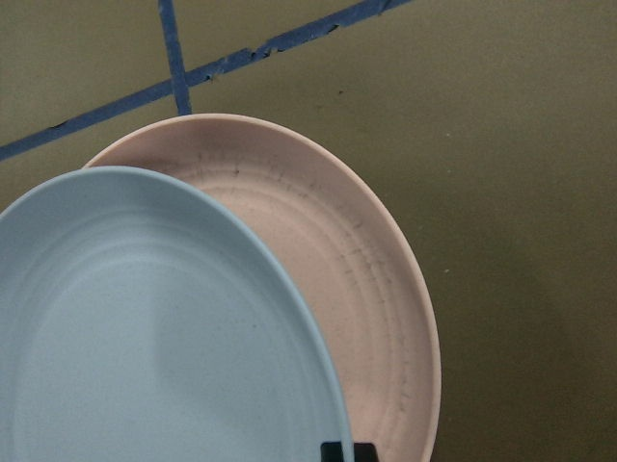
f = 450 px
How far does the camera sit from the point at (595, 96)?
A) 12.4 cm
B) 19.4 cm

B

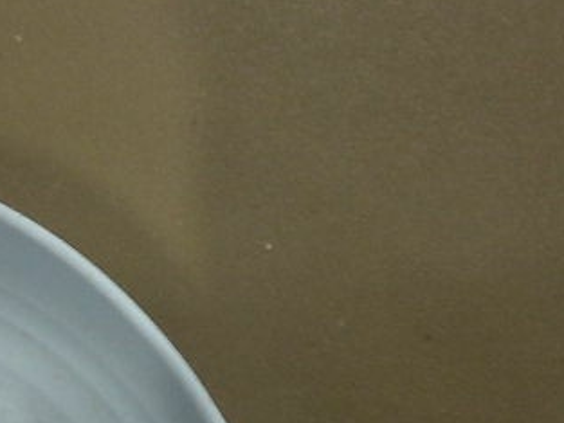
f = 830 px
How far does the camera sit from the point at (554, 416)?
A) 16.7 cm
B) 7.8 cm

A

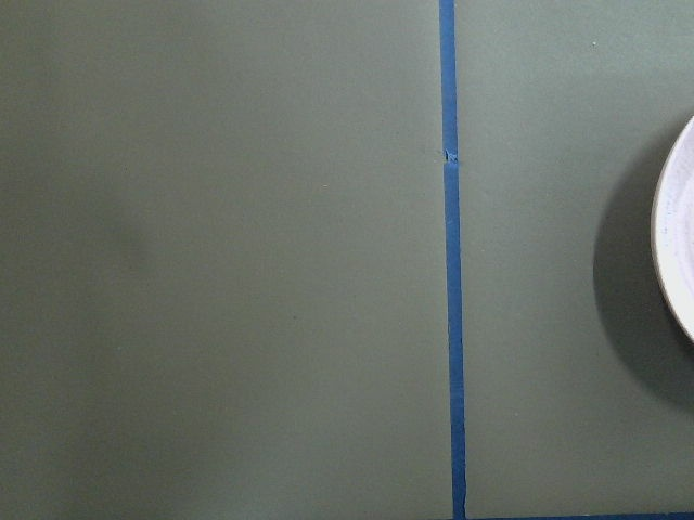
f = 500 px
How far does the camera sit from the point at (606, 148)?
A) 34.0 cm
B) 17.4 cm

A

